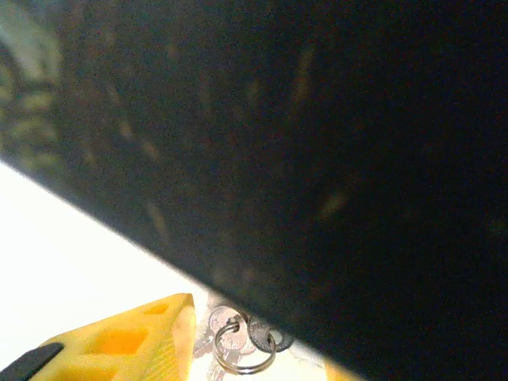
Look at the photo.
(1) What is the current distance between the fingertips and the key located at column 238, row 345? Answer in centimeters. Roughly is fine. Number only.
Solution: 3
